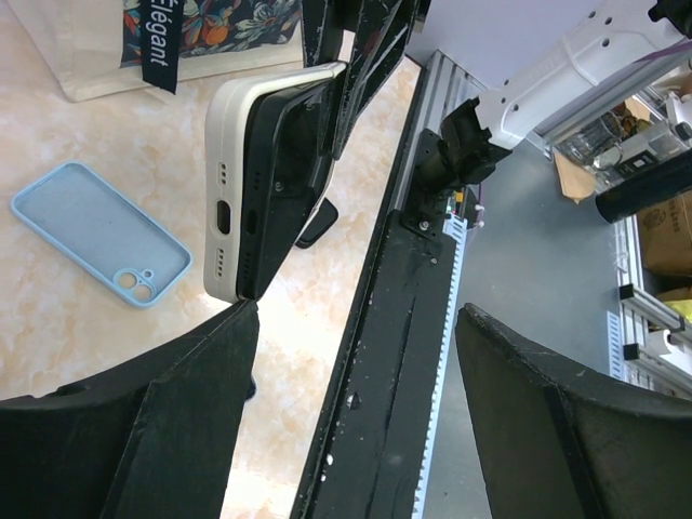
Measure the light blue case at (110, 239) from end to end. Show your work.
Physical span ≈ 15.2 cm
Edge pixels: (37, 180), (169, 287)
Apparent span = √((169 − 37)² + (287 − 180)²) = 170 px
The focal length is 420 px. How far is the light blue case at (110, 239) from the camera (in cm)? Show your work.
Distance = focal length × physical span ÷ apparent span = 420 × 15.2 ÷ 170 = 37.6 cm
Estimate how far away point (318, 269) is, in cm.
50.8
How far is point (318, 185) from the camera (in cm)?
21.1
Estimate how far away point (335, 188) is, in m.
0.562
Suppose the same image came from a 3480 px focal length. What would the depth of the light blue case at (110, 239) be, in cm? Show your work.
Distance = focal length × physical span ÷ apparent span = 3480 × 15.2 ÷ 170 = 311.2 cm
